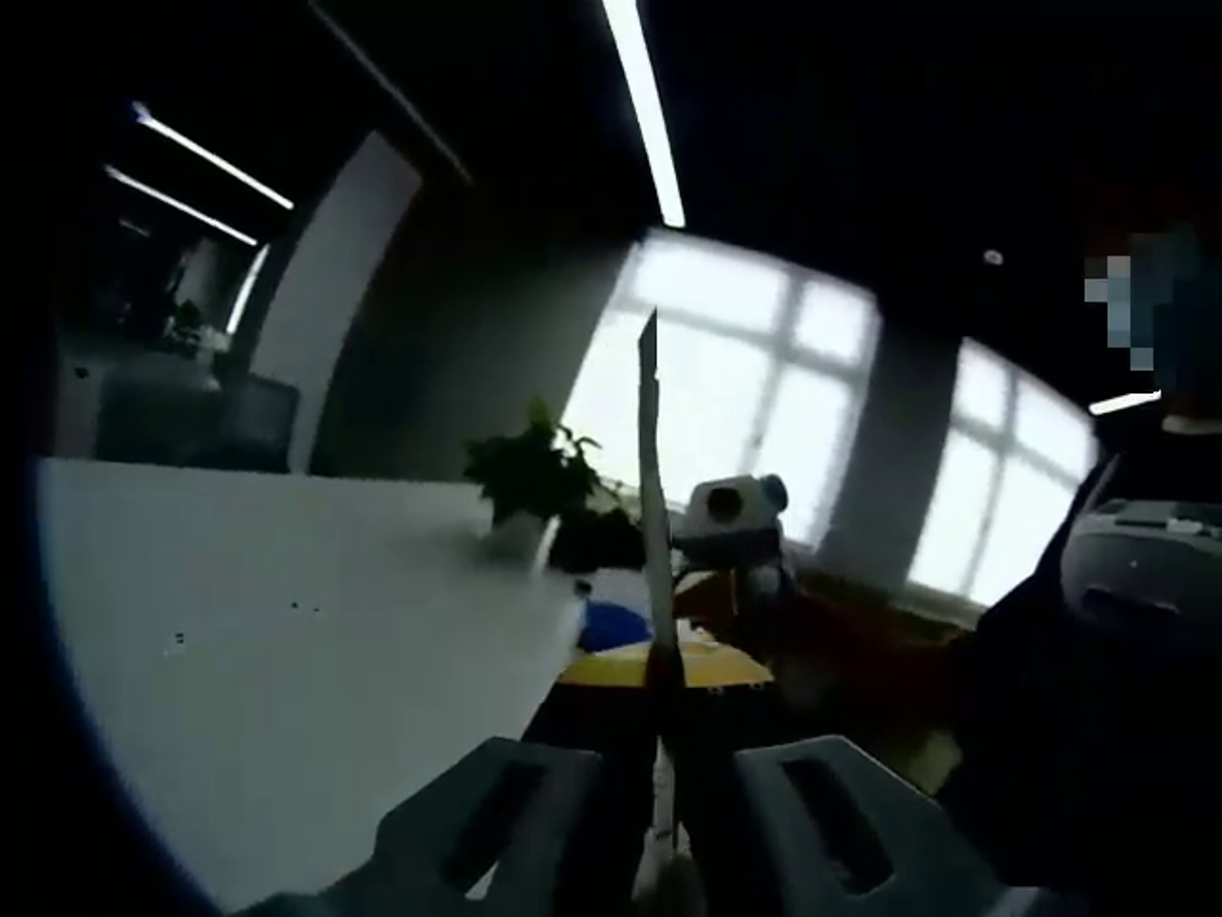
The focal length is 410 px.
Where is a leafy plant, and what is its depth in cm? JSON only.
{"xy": [537, 472], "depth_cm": 93.8}
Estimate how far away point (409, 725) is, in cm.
29.5
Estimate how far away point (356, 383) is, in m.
2.451
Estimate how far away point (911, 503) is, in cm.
213.4
